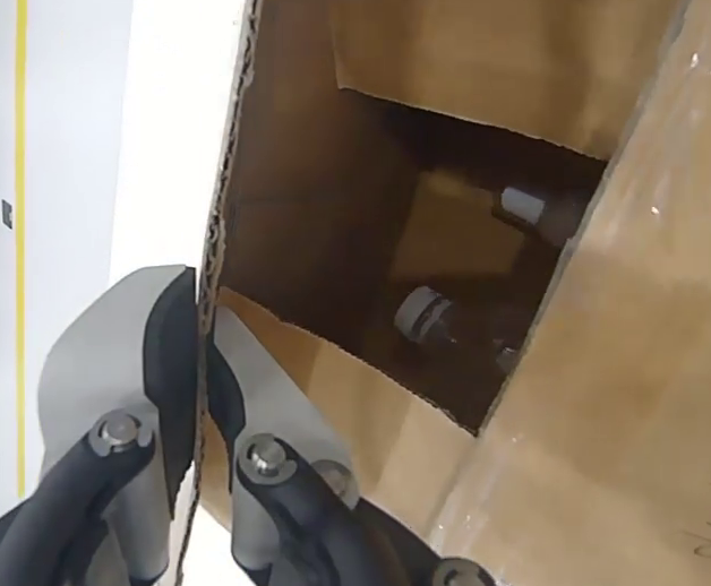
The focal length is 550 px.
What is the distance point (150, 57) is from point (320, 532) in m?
0.528

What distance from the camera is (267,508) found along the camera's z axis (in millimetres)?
81

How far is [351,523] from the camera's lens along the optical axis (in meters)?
0.081

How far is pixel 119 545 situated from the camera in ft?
0.251

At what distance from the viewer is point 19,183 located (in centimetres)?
203.4

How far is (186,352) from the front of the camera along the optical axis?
11.0cm

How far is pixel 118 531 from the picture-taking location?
0.076 metres

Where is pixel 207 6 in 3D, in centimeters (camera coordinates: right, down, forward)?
(-12.0, -24.2, 44.4)

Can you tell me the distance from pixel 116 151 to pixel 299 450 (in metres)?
1.724

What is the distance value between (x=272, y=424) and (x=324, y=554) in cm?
2.7

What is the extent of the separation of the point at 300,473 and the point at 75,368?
0.045 metres

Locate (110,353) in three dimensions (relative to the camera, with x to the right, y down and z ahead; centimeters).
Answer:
(-4.5, 1.1, 9.5)

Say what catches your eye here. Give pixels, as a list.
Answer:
- bottles (426, 308)

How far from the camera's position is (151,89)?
502 millimetres

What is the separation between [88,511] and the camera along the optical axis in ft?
0.231
